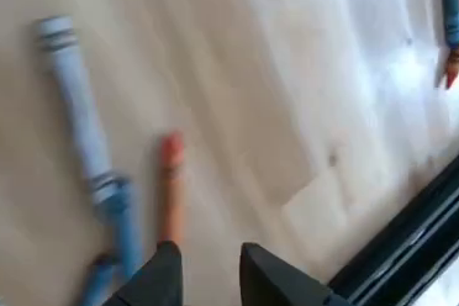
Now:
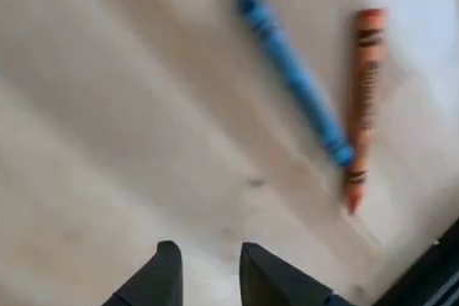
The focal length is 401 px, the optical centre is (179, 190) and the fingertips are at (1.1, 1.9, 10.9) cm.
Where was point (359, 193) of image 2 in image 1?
[456, 71]
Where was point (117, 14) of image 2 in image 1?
out of view
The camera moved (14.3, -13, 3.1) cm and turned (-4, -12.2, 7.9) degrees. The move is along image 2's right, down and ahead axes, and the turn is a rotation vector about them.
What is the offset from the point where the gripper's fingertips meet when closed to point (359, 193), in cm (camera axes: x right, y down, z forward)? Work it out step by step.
Match in image 1: (456, 71)
Lens distortion: small
With the camera's turn undone = (456, 71) rotated by (4, 12.2, -7.9) degrees = (591, -41)
Shift in y = -41 - 193 = -234 px
Pixels from centre = -41 - 190 = -231 px
Depth = (focal length * move down - pixels from centre * move ahead) / shift = (401 * (-13) - (-231) * 3.1) / (-234) = (-5213 - (-716.1)) / (-234) = -4496.9 / (-234) = 19.2 cm
Right of the camera = (x - centre x) * depth / focal length = (359 - 179) * 19.2 / 401 = 8.6 cm
Down from the camera = (y - centre y) * depth / focal length = (193 - 190) * 19.2 / 401 = 0.1 cm
From the fingertips = (right, down, depth) - fingertips = (8.6, 0.1, 19.2) - (1.1, 1.9, 10.9) = (7.5, -1.8, 8.3) cm
Would closing now pinch that exact spot? no
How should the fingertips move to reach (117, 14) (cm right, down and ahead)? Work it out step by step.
Match in image 1: out of view, so can't triangulate
Depth ~ 13.2 cm
Right of the camera = (x - centre x) * depth / focal length = (117 - 179) * 13.2 / 401 = -2.0 cm
Down from the camera = (y - centre y) * depth / focal length = (14 - 190) * 13.2 / 401 = -5.8 cm
From the fingertips = (right, down, depth) - fingertips = (-2.0, -5.8, 13.2) - (1.1, 1.9, 10.9) = (-3.1, -7.7, 2.3) cm
Would closing now pinch that exact spot? no
